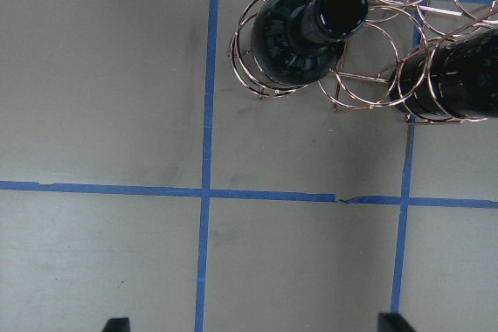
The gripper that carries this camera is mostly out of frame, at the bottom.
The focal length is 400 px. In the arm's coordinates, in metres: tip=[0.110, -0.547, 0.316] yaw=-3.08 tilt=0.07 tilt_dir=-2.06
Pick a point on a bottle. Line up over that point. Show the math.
Bottle: at (301, 28)
Spot straight below the gripper: (222, 216)
Error right in the image ≈ 0.043 m
Error up in the image ≈ 0.147 m
Image right, in the arm's axes = (cos(yaw), sin(yaw)) = (cos(-3.08), sin(-3.08)) = (-0.998, -0.062)
Image up, in the arm's axes = (-sin(yaw), cos(yaw)) = (0.062, -0.998)
Move = error right × image right + error up × image up = 0.043 × (-0.998, -0.062) + 0.147 × (0.062, -0.998) = (-0.034, -0.149) m
Goal = tip + move = (0.110, -0.547) + (-0.034, -0.149) = (0.076, -0.696) m
Distance to move = √((-0.034)² + (-0.149)²) = 0.153 m
Lined up before the move (within 0.02 m)? 0.153 ≥ 0.02, so no
